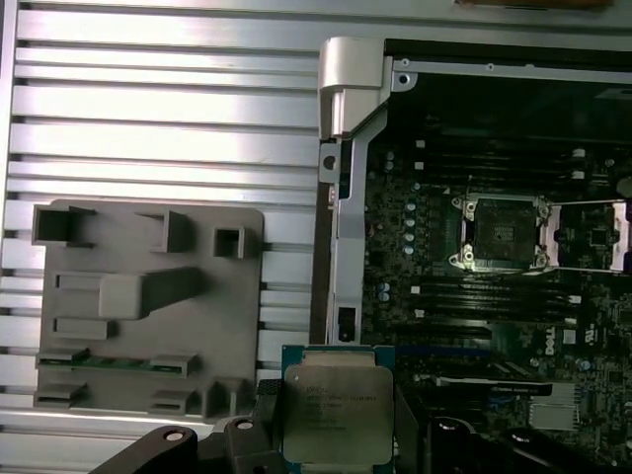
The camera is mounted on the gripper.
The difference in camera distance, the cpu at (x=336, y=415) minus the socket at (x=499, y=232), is -22.2 centimeters.
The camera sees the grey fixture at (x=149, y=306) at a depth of 27.0 centimeters.
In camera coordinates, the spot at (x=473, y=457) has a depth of 10.0 centimeters.
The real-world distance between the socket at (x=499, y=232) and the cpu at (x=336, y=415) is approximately 28.8 centimeters.
